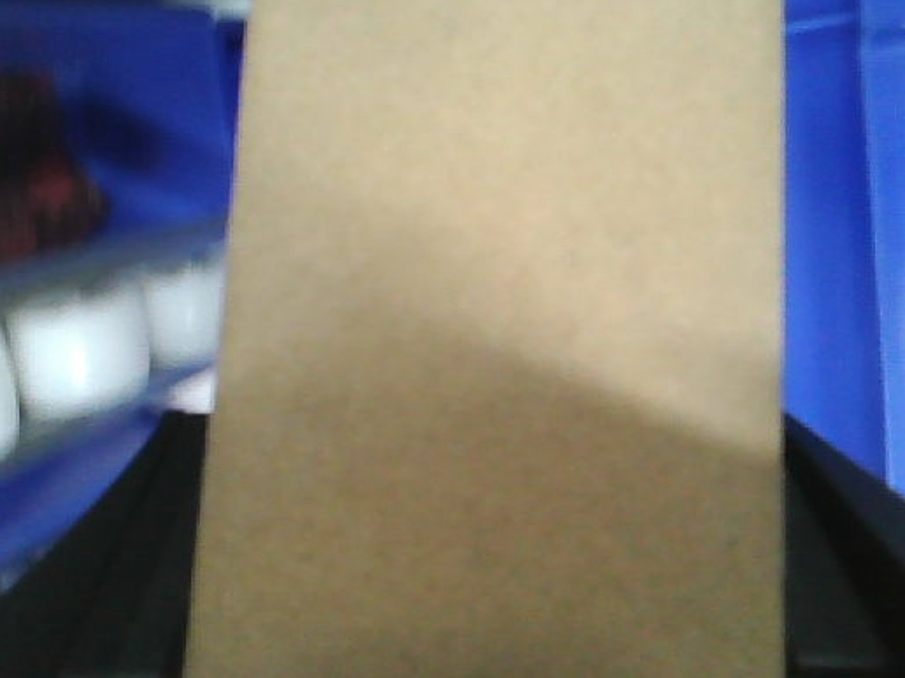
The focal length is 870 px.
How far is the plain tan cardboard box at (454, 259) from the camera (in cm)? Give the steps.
Actual size ≈ 5.3 cm
Opposite edges: (228, 259), (781, 259)
Apparent size = 781 − 228 = 553 px
Distance from the camera = focal length × actual size ÷ apparent size = 870 × 5.3 ÷ 553 = 8.3 cm
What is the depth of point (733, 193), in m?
0.083
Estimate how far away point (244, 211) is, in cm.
8.5
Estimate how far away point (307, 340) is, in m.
0.081
